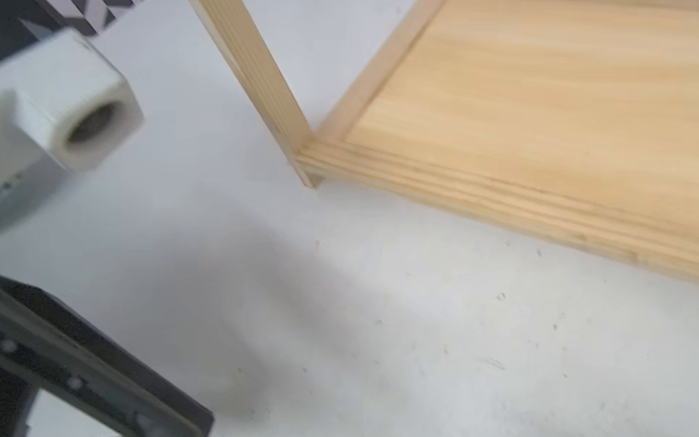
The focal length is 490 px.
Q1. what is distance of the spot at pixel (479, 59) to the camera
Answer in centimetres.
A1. It's about 29.7cm away.

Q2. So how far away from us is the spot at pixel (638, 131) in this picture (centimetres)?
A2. Looks like 22.4cm.

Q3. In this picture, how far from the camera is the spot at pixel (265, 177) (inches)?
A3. Roughly 12.5in from the viewpoint.

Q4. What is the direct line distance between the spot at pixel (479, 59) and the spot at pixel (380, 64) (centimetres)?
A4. My estimate is 6.3cm.

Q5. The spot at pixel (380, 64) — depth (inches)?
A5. That's 12.7in.

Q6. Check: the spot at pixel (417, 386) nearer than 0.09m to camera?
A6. No.

